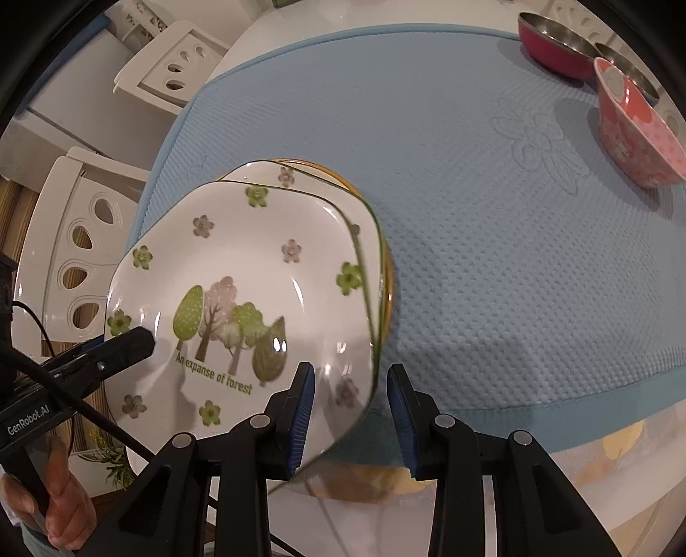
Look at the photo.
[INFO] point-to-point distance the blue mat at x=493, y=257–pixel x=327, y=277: 102 mm
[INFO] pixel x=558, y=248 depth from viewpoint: 130 mm
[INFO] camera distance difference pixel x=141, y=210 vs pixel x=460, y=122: 84 mm
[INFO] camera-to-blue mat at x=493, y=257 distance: 142 mm
